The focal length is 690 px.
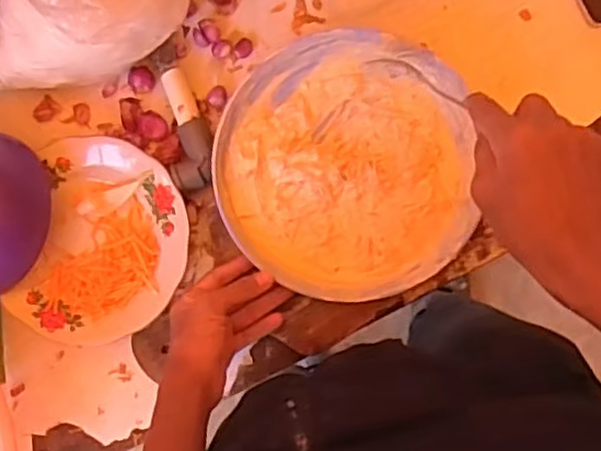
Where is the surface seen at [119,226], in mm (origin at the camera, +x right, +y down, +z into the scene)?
(-164, 0, 613)

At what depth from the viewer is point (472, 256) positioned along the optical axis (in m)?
0.623

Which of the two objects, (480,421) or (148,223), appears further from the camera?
(148,223)

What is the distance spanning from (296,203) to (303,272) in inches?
2.34

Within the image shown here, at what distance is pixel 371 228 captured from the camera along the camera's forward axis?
59.8 cm

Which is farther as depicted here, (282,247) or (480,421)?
(282,247)

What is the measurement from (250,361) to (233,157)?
0.599 feet

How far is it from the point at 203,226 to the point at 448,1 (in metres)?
0.294

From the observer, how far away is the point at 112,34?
544mm

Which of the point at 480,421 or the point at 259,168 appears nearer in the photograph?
the point at 480,421

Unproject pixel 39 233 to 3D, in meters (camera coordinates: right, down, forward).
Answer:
(-0.223, 0.007, 0.573)

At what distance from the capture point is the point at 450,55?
2.105 feet

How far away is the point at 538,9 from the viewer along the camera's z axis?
0.639m

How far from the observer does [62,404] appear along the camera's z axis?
611 mm

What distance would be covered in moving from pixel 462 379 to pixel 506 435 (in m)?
0.038

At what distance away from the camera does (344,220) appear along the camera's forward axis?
600mm

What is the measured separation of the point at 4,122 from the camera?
0.633m

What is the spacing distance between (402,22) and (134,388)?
1.335ft

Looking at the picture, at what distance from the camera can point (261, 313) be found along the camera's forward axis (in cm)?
59.5

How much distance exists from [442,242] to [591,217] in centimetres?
17.1

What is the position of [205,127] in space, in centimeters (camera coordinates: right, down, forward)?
(-8.6, -8.7, 61.7)
